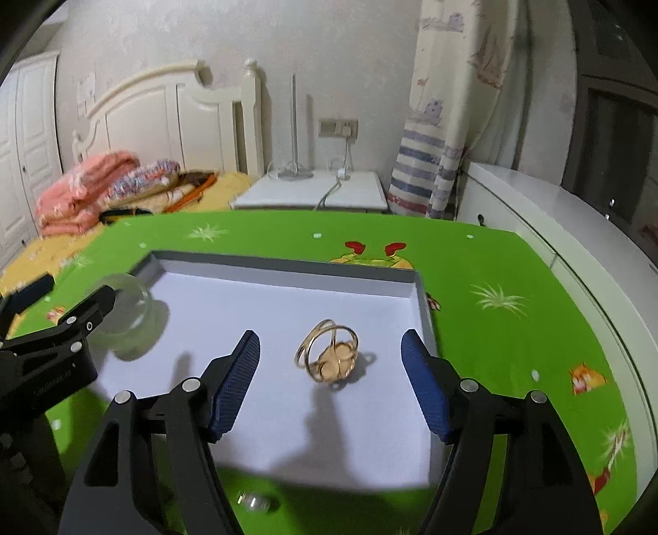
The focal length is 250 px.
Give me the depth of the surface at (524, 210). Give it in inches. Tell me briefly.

Its depth is about 13.5 inches.

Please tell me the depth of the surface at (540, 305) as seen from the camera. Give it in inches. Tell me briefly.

The surface at (540, 305) sits about 8.4 inches away.

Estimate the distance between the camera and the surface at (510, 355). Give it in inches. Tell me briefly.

About 6.7 inches.

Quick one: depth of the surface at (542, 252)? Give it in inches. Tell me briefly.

Close to 11.7 inches.

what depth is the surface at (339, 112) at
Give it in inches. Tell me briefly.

37.6 inches.

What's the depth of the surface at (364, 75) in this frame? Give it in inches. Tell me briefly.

Estimated at 33.1 inches.

